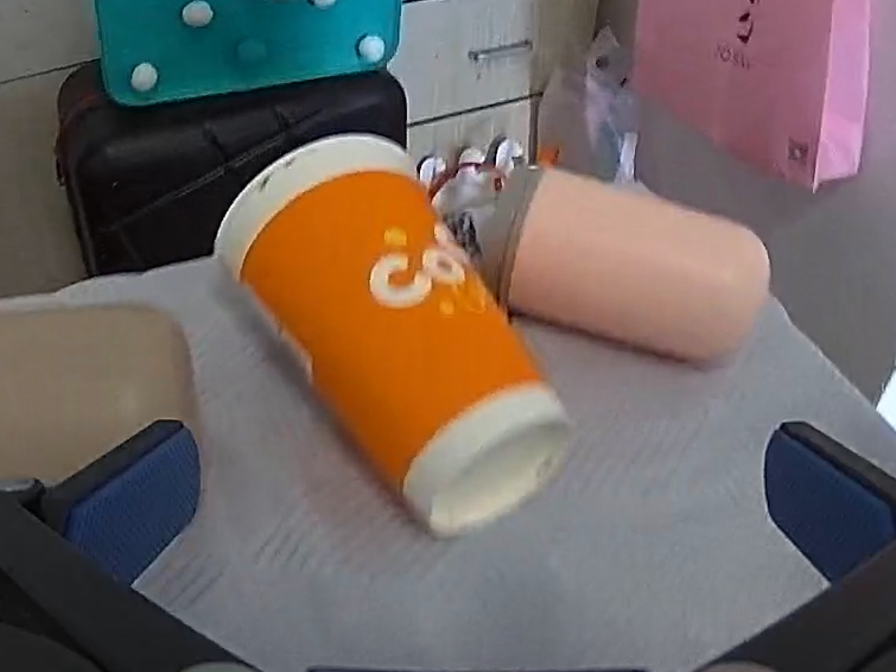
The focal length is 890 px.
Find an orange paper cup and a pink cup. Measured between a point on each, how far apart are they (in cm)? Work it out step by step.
Orange paper cup: at (398, 328), depth ≈ 27.9 cm
Pink cup: at (641, 274), depth ≈ 34.4 cm
Offset across the image ≈ 9.1 cm
Depth offset = 34.4 − 27.9 = 6.5 cm
Straight-line distance = √(offset across the image² + depth offset²) = √(9.1² + 6.5²) = 11.2 cm
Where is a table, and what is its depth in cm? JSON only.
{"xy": [641, 559], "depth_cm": 28.4}
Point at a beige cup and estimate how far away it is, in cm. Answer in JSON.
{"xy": [24, 393], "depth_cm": 23.4}
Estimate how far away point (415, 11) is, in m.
1.086
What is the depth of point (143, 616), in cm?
7.0
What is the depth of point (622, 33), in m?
1.179
